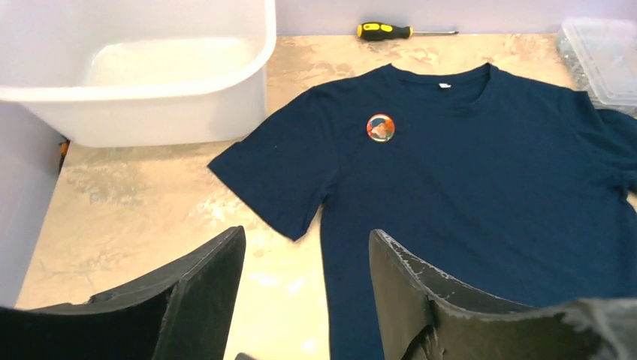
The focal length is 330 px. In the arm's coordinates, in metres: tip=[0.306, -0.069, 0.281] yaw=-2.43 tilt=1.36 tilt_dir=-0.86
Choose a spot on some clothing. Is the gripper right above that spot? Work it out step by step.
Clothing: at (496, 181)
Spot straight below the gripper: (308, 315)
Offset right in the image ≈ 0.274 m
Offset up in the image ≈ 0.186 m
Image right, in the arm's axes = (cos(yaw), sin(yaw)) = (cos(-2.43), sin(-2.43)) = (-0.757, -0.653)
Image up, in the arm's axes = (-sin(yaw), cos(yaw)) = (0.653, -0.757)
Move = offset right × image right + offset up × image up = 0.274 × (-0.757, -0.653) + 0.186 × (0.653, -0.757) = (-0.086, -0.320) m
Goal = tip + move = (0.306, -0.069) + (-0.086, -0.320) = (0.220, -0.389) m
Length of the move = √((-0.086)² + (-0.320)²) = 0.331 m
Lined up (within 0.02 m)? 0.331 ≥ 0.02, so no
